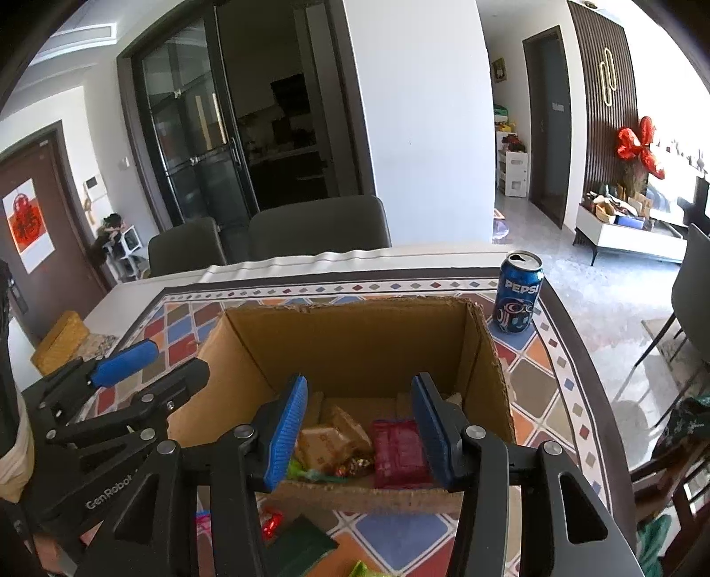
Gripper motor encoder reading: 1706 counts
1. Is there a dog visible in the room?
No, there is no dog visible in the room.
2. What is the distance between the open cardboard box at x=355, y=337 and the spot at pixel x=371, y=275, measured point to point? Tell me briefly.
It comes to 30.4 cm.
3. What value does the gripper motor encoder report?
The gripper motor encoder reports 1706 counts.
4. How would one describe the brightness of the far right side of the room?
The far right side of the room is very bright and partly overexposed.
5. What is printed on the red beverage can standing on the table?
The can is blue; it reads "Pepsi".
